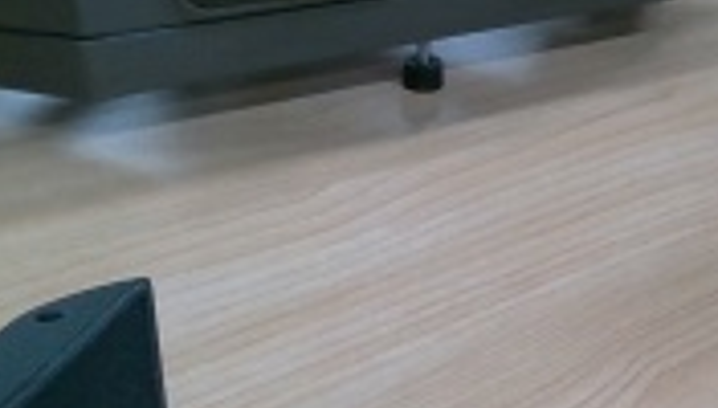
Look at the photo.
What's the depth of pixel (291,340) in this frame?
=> Roughly 23.9 centimetres
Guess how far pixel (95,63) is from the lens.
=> Roughly 30.8 centimetres
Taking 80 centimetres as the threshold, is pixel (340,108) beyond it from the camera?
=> No
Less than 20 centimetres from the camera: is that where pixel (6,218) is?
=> No
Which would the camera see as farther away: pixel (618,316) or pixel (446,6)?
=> Pixel (446,6)
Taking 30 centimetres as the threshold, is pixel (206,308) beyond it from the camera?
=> No
